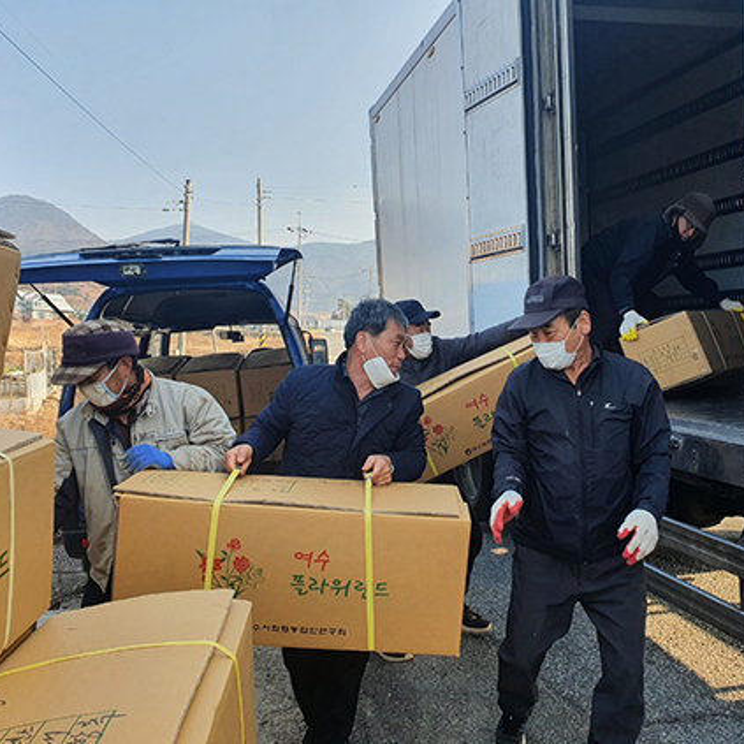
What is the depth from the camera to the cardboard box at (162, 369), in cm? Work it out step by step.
Edge pixels: (140, 359), (190, 359)
Physical span parallel to the image plane ~ 35.1 cm
Apparent span = 190 - 140 = 50 px
Focal length ~ 680 px
Depth = focal length * physical span / apparent span = 680 * 35.1 / 50 = 477.4 cm
